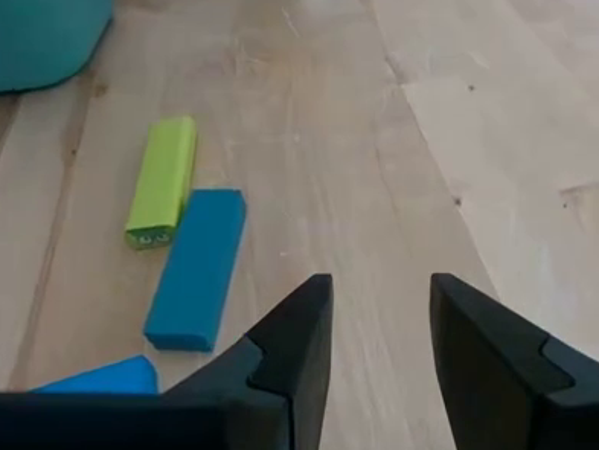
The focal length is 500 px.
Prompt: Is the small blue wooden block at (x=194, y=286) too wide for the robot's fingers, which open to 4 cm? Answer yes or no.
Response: No

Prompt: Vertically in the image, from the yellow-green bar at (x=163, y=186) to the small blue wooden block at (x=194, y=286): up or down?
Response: Down

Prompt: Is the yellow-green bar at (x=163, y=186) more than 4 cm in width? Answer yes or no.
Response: No

